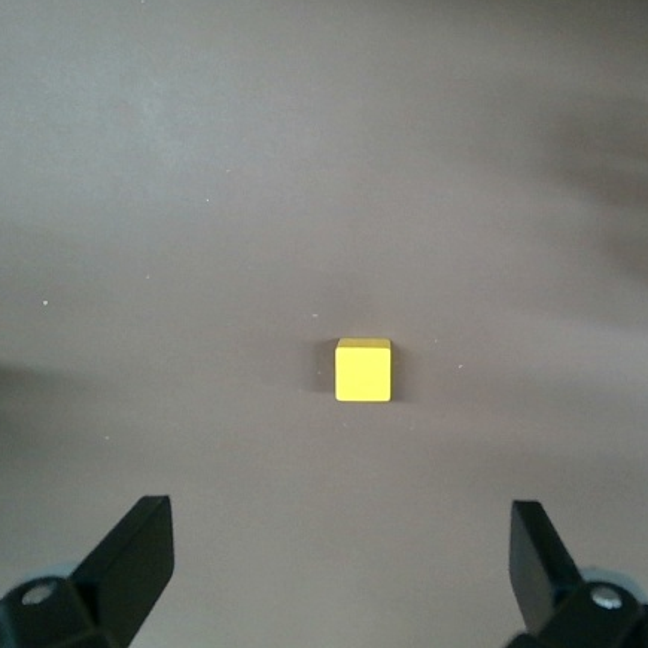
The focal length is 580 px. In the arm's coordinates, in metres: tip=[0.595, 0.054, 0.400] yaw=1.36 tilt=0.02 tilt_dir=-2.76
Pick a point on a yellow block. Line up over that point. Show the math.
Yellow block: at (362, 358)
Going straight down, the gripper lands at: (375, 326)
Error right in the picture ≈ -0.011 m
Error up in the picture ≈ -0.023 m
Picture right, in the arm's axes = (cos(yaw), sin(yaw)) = (cos(1.36), sin(1.36)) = (0.209, 0.978)
Picture up, in the arm's axes = (-sin(yaw), cos(yaw)) = (-0.978, 0.209)
Move = error right × picture right + error up × picture up = -0.011 × (0.209, 0.978) + (-0.023) × (-0.978, 0.209) = (0.020, -0.016) m
Target = tip + move = (0.595, 0.054) + (0.020, -0.016) = (0.615, 0.038) m
Length of the move = √(0.020² + (-0.016)²) = 0.026 m
Lined up before moving (within 0.02 m)? 0.026 ≥ 0.02, so no
